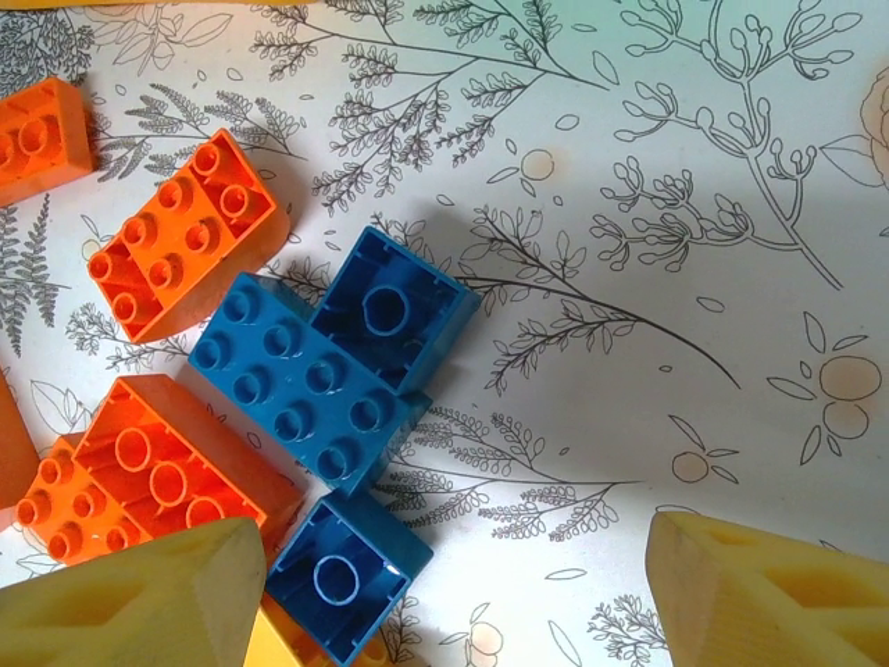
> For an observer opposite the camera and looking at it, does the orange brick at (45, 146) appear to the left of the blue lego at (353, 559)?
no
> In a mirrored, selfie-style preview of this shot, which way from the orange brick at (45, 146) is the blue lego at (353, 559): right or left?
left
